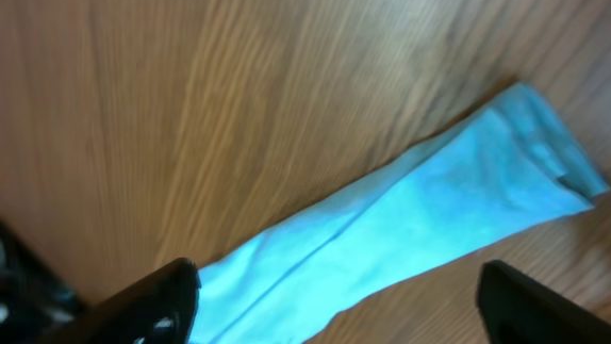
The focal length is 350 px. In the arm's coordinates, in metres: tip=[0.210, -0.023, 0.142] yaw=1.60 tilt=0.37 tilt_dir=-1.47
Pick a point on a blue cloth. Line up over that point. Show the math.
Blue cloth: at (500, 175)
Spot straight below the gripper: (424, 107)
Offset right in the picture ≈ 0.052 m
Offset up in the picture ≈ -0.036 m
Picture right, in the arm's axes = (cos(yaw), sin(yaw)) = (cos(1.60), sin(1.60)) = (-0.029, 1.000)
Picture up, in the arm's axes = (-sin(yaw), cos(yaw)) = (-1.000, -0.029)
Move = offset right · picture right + offset up · picture up = 0.052 · (-0.029, 1.000) + (-0.036) · (-1.000, -0.029) = (0.034, 0.053) m
Target = tip + move = (0.210, -0.023) + (0.034, 0.053) = (0.244, 0.030) m
Distance to move = √(0.034² + 0.053²) = 0.063 m
Lined up before the move (within 0.02 m)? 0.063 ≥ 0.02, so no
